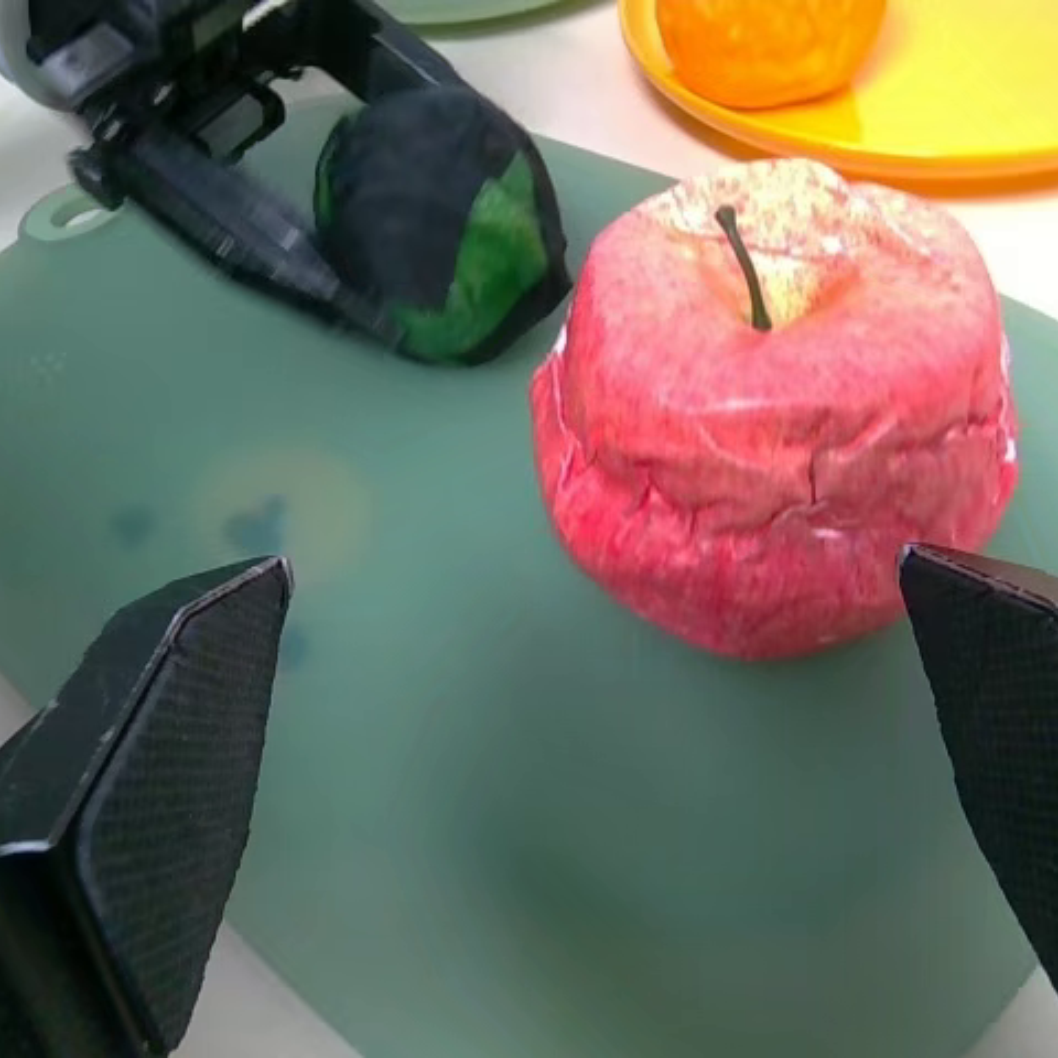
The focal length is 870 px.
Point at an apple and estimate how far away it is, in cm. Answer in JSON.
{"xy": [776, 444], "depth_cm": 11.3}
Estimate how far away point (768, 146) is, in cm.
24.6
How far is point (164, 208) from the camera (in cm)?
19.1
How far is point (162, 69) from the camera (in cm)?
18.2
